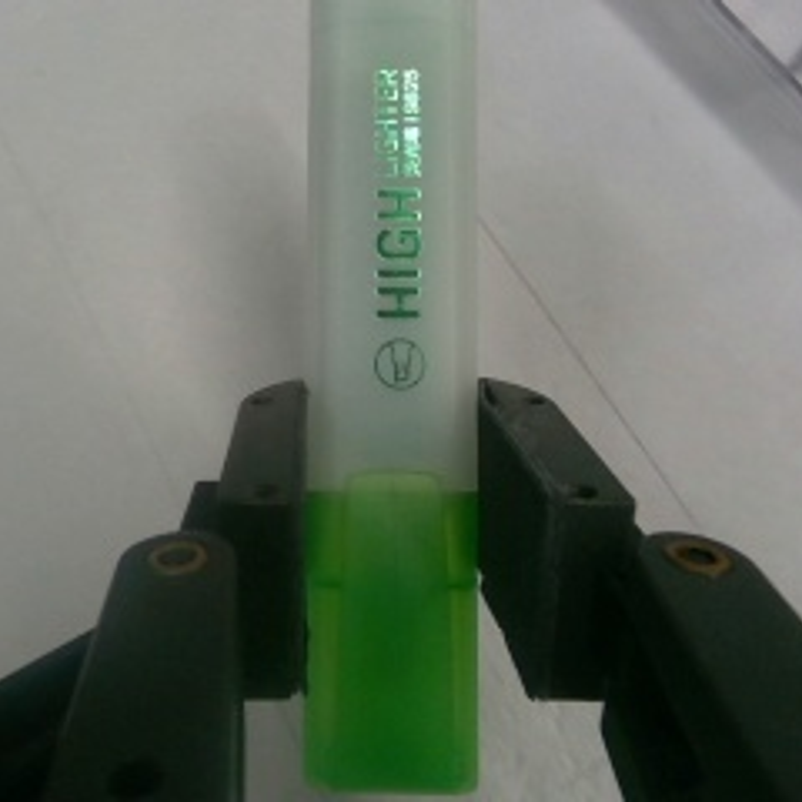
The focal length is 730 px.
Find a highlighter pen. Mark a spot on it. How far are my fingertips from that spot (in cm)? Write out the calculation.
Where the fingertips would meet: at (383, 442), depth ≈ 11.2 cm
Highlighter pen: at (389, 726), depth ≈ 7.9 cm
Ahead = object depth − fingertip depth = 7.9 − 11.2 = -3.3 cm
Right of the fingertips ≈ -0.2 cm
Down from the fingertips ≈ 2.9 cm
Straight-line distance = √(ahead² + right² + down²) = √((-3.3)² + (-0.2)² + 2.9²) = 4.4 cm
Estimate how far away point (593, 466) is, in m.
0.076
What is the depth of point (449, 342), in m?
0.083
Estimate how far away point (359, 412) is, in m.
0.082
